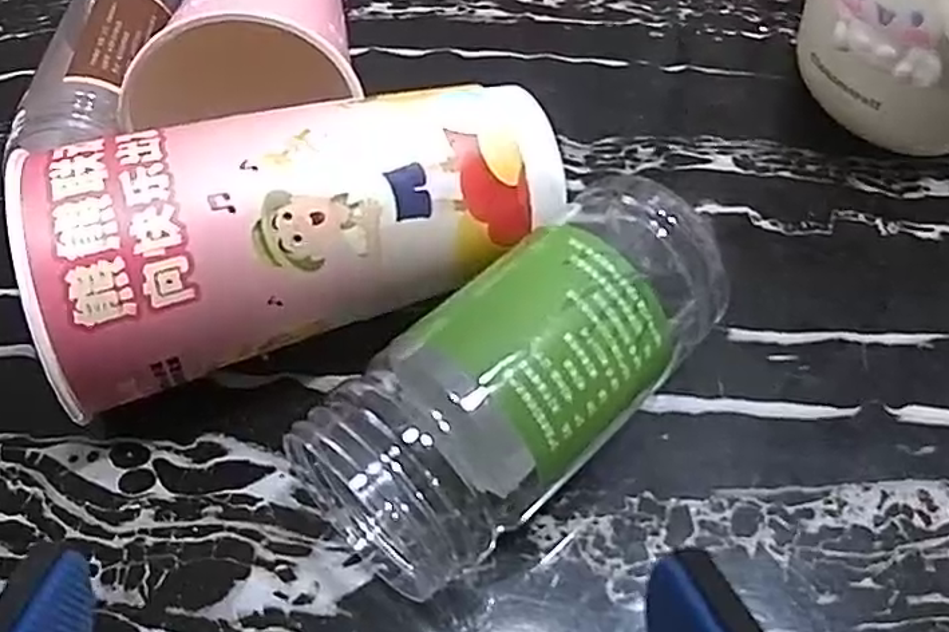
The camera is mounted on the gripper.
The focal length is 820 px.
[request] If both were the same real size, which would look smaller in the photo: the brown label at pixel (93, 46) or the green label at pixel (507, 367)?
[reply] the brown label
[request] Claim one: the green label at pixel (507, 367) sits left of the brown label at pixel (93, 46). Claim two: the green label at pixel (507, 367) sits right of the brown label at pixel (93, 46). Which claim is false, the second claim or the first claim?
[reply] the first claim
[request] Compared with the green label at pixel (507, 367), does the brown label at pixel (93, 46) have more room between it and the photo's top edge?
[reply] no
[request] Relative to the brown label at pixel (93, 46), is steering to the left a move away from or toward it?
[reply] toward
